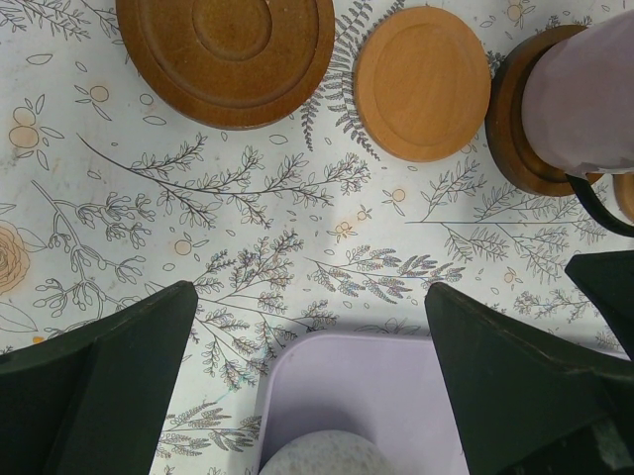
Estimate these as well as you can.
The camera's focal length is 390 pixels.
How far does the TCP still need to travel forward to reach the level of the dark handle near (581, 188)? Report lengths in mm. It's 93 millimetres.
